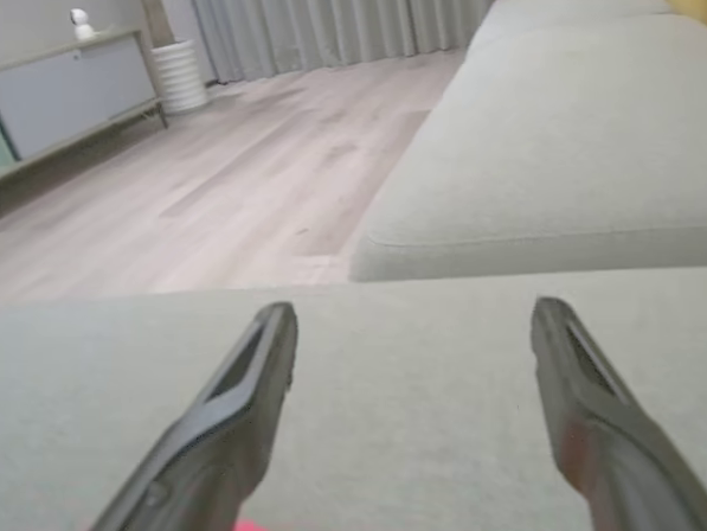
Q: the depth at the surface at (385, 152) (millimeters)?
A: Roughly 1990 mm from the viewpoint.
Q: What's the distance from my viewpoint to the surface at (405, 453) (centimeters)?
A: Somewhere near 27 cm.
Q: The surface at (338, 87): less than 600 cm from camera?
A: yep
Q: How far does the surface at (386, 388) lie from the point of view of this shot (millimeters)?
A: 319 mm or so.
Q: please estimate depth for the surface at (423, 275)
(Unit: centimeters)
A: About 58 cm.
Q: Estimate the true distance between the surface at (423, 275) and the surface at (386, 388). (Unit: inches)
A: 11 in
